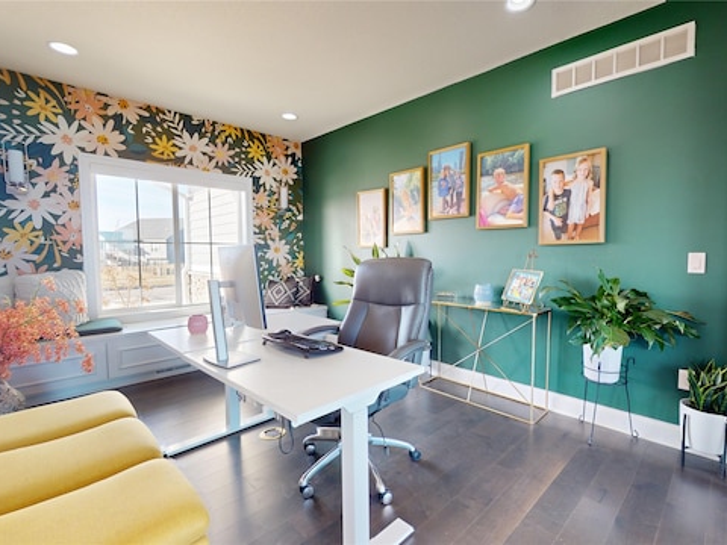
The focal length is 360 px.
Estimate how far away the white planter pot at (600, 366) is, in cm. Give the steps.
Edge pixels: (582, 364), (622, 364)
Real size ≈ 22.7 cm
Size in pixels = 622 − 582 = 40 px
Depth = focal length × real size ÷ size in pixels = 360 × 22.7 ÷ 40 = 204.3 cm
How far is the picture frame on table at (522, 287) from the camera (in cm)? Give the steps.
Edge pixels: (504, 304), (543, 271)
Real size ≈ 35.4 cm
Size in pixels = √((543 − 504)² + (304 − 271)²) = 51 px
Depth = focal length × real size ÷ size in pixels = 360 × 35.4 ÷ 51 = 249.9 cm
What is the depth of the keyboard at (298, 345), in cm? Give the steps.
Edge pixels: (267, 333), (340, 352)
Real size ≈ 35.5 cm
Size in pixels = √((340 − 267)² + (352 − 333)²) = 75 px
Depth = focal length × real size ÷ size in pixels = 360 × 35.5 ÷ 75 = 170.4 cm
